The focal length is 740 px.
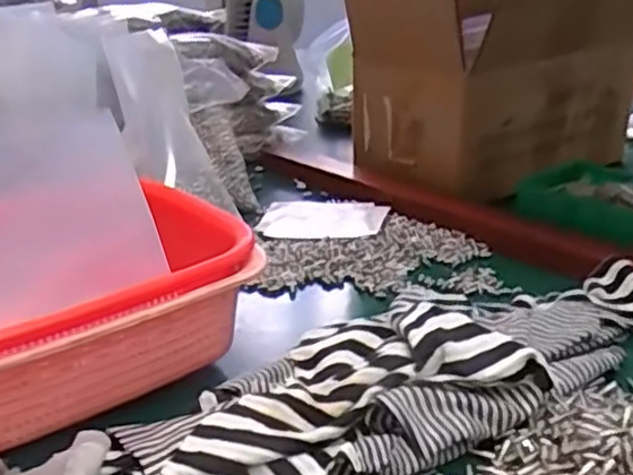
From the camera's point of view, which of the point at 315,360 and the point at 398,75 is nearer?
the point at 315,360

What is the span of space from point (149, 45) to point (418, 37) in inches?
10.89

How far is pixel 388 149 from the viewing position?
2.738 ft

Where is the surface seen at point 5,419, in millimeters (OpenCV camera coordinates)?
(-172, 101, 391)

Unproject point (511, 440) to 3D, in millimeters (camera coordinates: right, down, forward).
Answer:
(105, 111, 424)

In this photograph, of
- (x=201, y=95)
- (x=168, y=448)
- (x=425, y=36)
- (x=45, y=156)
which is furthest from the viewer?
(x=201, y=95)

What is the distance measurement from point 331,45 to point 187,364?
774mm

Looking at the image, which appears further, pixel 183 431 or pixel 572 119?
pixel 572 119

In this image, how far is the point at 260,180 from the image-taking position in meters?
0.92

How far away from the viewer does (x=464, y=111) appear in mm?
745

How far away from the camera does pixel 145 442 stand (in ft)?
1.36

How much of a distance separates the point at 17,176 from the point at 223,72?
332 mm

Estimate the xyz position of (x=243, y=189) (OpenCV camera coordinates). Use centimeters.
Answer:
(-7.9, -5.1, 78.7)

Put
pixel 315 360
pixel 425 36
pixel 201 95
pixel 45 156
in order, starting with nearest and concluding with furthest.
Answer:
pixel 315 360 < pixel 45 156 < pixel 425 36 < pixel 201 95

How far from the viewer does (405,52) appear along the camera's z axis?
766mm

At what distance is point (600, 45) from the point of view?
814 millimetres

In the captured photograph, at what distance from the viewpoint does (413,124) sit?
80.6 centimetres

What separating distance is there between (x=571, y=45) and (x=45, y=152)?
534mm

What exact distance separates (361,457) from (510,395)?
95mm

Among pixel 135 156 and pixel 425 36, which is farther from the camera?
pixel 425 36

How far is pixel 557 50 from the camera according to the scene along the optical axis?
0.79 meters

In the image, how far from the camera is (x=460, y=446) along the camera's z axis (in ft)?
1.36

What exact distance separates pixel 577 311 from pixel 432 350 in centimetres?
14.6
